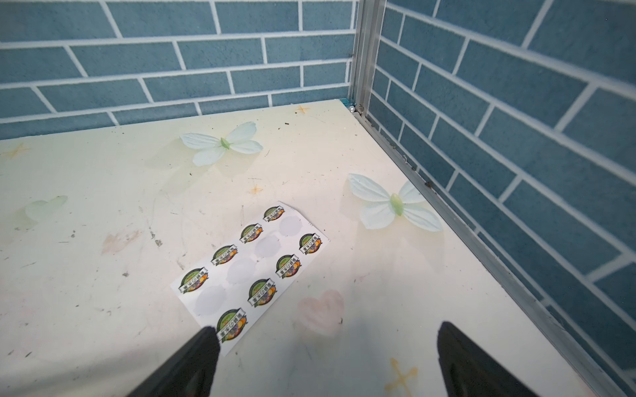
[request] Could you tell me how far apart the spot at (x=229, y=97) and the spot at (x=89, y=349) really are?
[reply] Around 33.6 centimeters, point to point.
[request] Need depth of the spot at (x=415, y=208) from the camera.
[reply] Close to 25.9 centimeters.
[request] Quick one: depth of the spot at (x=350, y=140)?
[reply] The camera is 34.6 centimeters from the spot at (x=350, y=140).
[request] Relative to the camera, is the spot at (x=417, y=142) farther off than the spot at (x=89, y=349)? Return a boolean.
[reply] True
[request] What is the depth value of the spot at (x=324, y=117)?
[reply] It's roughly 39.3 centimeters from the lens.
